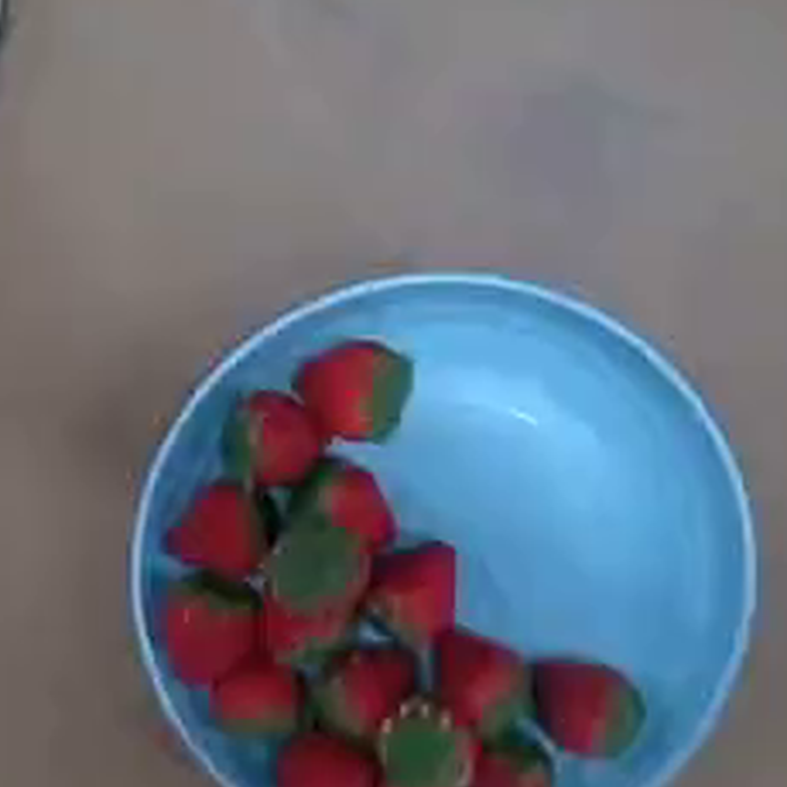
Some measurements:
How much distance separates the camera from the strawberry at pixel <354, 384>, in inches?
15.9 in.
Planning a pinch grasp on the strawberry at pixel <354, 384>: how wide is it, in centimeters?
3.4 cm.
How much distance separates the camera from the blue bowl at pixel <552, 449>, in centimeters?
43.2 cm.
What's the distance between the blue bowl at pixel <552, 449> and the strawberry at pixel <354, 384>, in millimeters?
74 mm.
